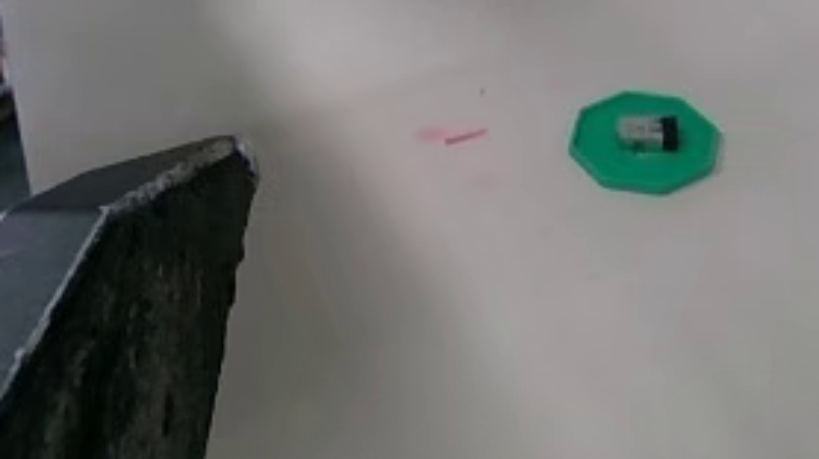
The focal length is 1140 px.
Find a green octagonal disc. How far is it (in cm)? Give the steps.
Position in the image: (628, 169)
Opposite edges: (573, 142), (720, 142)
Apparent size = 720 - 573 = 147 px
Real size ~ 4.7 cm
Distance from the camera = focal length * real size / apparent size = 1140 * 4.7 / 147 = 36.4 cm
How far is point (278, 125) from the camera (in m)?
0.385
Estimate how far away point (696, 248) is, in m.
0.334
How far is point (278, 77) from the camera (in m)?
0.406
